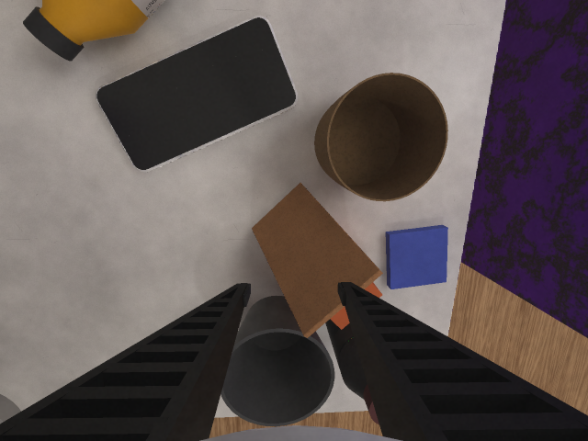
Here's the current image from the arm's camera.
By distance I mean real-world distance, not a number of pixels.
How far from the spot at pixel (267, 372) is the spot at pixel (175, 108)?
25.1 cm
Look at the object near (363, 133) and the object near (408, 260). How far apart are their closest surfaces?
5.1 cm
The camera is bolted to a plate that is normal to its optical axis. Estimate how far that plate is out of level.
15 deg
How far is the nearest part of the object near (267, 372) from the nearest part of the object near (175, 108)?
15.0 cm
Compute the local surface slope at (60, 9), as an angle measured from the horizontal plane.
32 deg
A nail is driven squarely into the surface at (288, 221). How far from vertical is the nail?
63 deg
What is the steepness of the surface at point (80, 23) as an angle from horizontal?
55 deg
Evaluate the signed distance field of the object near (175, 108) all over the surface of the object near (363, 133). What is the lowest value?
2.4 cm
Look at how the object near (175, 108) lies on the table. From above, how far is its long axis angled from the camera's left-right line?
23 deg
